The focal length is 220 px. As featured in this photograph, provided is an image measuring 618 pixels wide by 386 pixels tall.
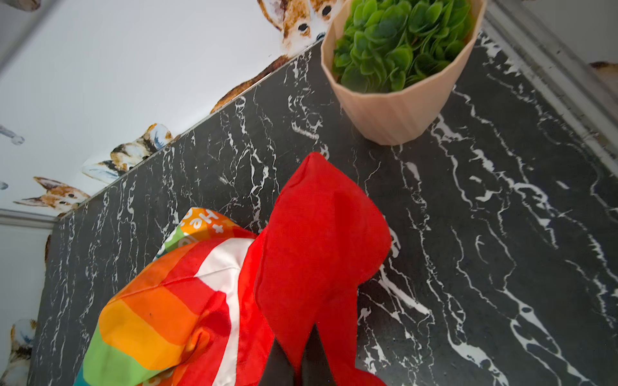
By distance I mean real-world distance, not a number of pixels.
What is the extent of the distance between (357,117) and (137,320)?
1.094 ft

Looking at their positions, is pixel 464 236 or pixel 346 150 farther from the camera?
pixel 346 150

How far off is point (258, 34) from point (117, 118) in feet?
1.222

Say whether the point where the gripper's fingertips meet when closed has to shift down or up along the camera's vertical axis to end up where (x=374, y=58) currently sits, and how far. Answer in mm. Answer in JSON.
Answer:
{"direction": "up", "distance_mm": 171}

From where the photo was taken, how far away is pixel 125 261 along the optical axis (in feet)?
1.609

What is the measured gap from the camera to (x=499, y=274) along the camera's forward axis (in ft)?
0.716

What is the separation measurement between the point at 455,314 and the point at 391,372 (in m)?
0.091

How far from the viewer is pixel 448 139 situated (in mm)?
268

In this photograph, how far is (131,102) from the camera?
46.2 cm

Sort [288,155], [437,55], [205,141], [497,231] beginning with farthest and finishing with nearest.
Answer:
[205,141], [288,155], [497,231], [437,55]

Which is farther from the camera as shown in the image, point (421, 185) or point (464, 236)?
point (421, 185)

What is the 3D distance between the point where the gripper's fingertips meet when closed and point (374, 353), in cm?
20.9

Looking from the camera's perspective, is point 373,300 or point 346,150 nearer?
point 373,300

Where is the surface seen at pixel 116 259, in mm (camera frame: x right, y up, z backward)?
(-432, -141, -507)

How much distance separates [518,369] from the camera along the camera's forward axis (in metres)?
0.197

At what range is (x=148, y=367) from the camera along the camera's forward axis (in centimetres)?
24.4

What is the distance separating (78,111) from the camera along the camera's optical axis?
0.456m

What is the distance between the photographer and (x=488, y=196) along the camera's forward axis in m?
0.238

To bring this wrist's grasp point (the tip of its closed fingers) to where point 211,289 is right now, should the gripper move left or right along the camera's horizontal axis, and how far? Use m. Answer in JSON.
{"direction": "left", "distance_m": 0.114}

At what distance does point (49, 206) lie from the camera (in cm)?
67.5

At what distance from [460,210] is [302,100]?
28.4 centimetres

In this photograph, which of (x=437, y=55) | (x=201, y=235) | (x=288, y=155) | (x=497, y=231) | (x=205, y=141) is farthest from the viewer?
(x=205, y=141)

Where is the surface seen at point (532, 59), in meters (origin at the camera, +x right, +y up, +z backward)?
(0.287, 0.158, -0.267)

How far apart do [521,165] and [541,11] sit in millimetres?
226

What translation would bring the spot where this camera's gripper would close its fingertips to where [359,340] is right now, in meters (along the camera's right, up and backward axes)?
(0.069, -0.109, -0.161)

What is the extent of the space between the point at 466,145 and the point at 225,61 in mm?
426

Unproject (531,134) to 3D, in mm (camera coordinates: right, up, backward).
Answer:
(252, 62, -235)
